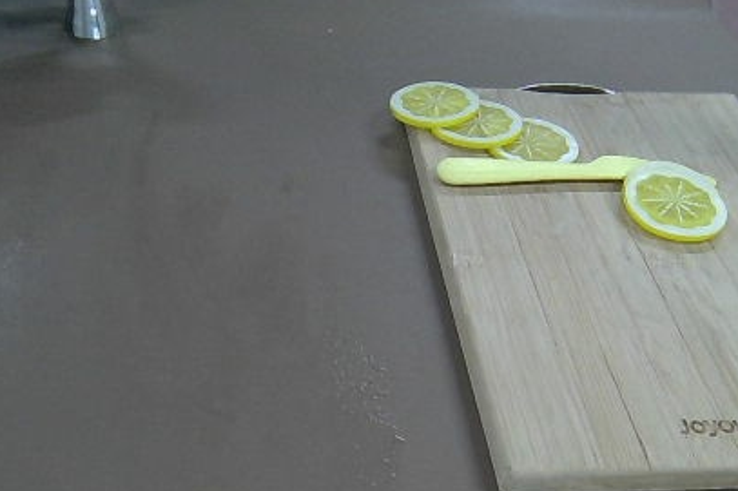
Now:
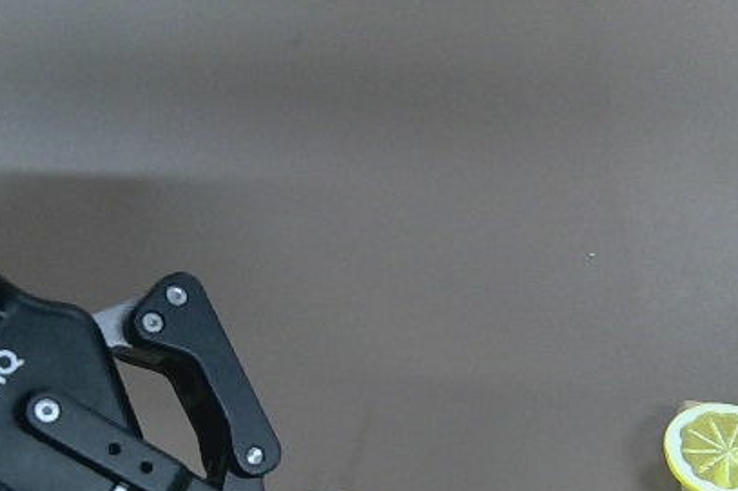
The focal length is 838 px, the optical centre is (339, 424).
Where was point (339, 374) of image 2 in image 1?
[128, 96]
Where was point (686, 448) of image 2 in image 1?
[406, 104]
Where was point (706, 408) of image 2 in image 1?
[419, 85]
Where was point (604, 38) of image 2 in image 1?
out of view
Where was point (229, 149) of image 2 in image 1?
out of view
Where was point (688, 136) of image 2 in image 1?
out of view
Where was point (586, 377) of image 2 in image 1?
[331, 92]
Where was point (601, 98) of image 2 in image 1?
out of view
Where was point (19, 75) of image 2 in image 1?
out of view
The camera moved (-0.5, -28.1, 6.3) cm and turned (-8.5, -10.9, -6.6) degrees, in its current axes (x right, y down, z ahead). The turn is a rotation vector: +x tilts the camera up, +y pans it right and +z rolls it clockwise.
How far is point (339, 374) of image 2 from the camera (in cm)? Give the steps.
Match in image 1: (128, 96)
Lens distortion: small
Without the rotation = (128, 96) rotated by (8.5, 10.9, 6.6) degrees = (330, -61)
Shift in y = -61 - 374 = -435 px
Pixels from centre = -61 - 424 = -485 px
Depth = (focal length · move down - pixels from centre · move ahead) / shift = (838 · (-28.1) - (-485) · 6.3) / (-435) = (-23547.8 - (-3055.5)) / (-435) = -20492.3 / (-435) = 47.1 cm
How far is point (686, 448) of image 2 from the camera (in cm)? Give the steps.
Match in image 1: (406, 104)
Lens distortion: small
Without the rotation = (406, 104) rotated by (8.5, 10.9, 6.6) degrees = (631, -44)
Shift in y = -44 - 448 = -492 px
Pixels from centre = -44 - 424 = -468 px
Depth = (focal length · move down - pixels from centre · move ahead) / shift = (838 · (-28.1) - (-468) · 6.3) / (-492) = (-23547.8 - (-2948.4)) / (-492) = -20599.4 / (-492) = 41.9 cm
